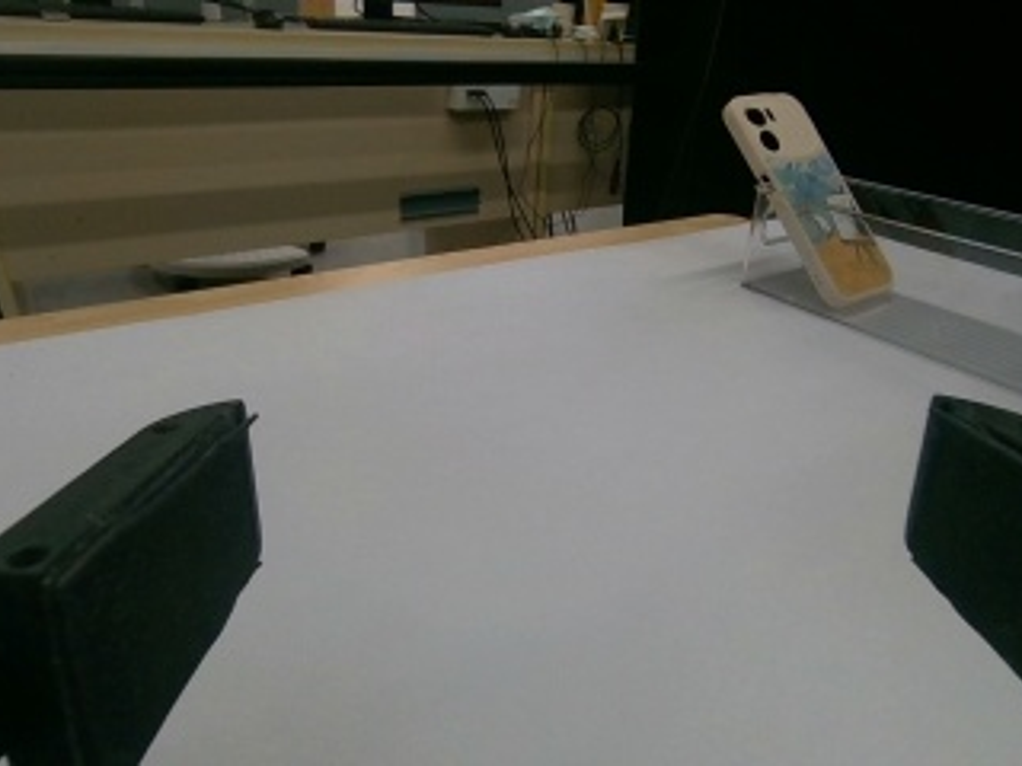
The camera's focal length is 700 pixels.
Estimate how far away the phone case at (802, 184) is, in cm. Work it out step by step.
True size: about 16.6 cm
Edge pixels: (754, 97), (865, 299)
Size in the image = sqrt((865 - 754)^2 + (299 - 97)^2) = 230 px
Depth = focal length * true size / size in the image = 700 * 16.6 / 230 = 50.5 cm
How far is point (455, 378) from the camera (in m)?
0.362
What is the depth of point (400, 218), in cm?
163.1
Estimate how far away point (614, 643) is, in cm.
21.2
